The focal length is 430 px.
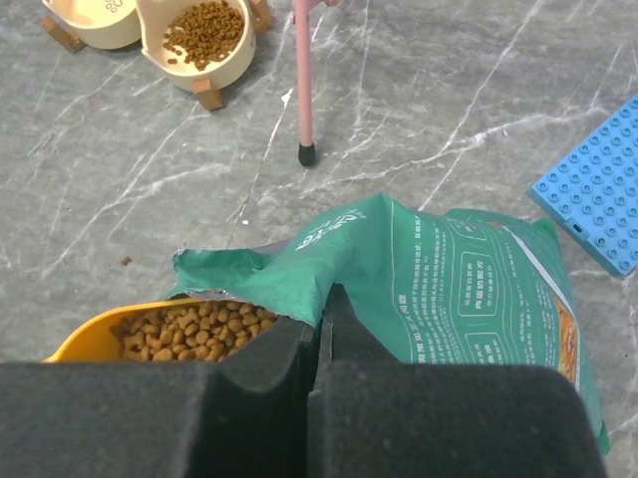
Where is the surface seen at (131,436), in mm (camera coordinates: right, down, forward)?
(-13, 14, 31)

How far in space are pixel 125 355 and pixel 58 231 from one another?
0.400 metres

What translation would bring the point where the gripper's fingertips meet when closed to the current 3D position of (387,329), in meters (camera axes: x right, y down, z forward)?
(0.025, 0.018, 0.021)

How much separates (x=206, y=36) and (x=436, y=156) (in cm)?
31.0

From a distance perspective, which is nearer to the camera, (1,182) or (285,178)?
(285,178)

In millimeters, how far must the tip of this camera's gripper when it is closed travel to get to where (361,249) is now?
28

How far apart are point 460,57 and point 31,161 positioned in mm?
545

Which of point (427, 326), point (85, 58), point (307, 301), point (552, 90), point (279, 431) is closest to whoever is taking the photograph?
point (279, 431)

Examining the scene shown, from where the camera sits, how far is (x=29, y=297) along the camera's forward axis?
513 mm

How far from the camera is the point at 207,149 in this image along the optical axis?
1.729ft

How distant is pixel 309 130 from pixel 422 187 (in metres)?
0.140

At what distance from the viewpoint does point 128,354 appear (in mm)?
199

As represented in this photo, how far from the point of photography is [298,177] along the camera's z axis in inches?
19.84

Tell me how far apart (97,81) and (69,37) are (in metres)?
0.061

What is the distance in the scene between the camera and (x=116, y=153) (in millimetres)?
541

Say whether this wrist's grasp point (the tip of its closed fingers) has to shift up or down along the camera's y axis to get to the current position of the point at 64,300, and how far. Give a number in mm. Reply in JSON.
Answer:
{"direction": "down", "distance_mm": 52}

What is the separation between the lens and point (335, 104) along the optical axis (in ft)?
1.704

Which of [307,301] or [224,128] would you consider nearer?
[307,301]

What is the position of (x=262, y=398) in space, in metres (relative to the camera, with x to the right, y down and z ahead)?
(-0.005, 0.016, 0.043)

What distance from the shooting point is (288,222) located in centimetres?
49.3

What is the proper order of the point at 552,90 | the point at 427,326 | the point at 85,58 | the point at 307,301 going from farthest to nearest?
the point at 85,58 → the point at 552,90 → the point at 427,326 → the point at 307,301

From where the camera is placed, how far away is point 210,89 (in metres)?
0.496

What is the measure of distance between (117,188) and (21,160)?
0.138 metres

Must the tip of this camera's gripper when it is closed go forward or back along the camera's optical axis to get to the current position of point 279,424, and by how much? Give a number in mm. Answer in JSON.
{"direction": "back", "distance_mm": 99}

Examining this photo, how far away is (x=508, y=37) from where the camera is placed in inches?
20.10

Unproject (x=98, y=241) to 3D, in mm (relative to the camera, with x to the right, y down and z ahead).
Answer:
(-258, 3, 518)
